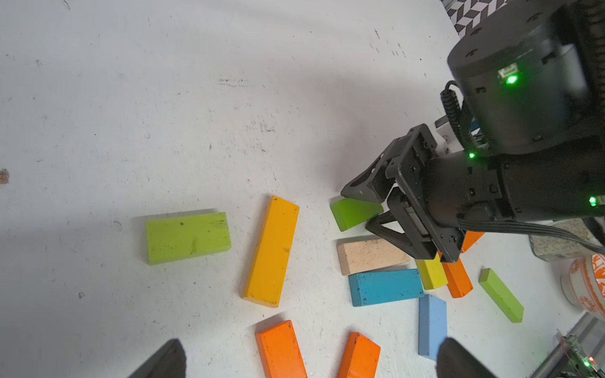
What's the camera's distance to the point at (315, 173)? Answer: It's about 318 millimeters away.
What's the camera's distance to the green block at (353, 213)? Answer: It's about 309 millimeters away.
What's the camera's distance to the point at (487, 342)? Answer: It's about 355 millimeters away.
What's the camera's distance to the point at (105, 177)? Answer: It's about 216 millimeters away.
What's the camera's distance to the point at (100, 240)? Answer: It's about 201 millimeters away.
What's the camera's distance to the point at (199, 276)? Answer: It's about 225 millimeters away.
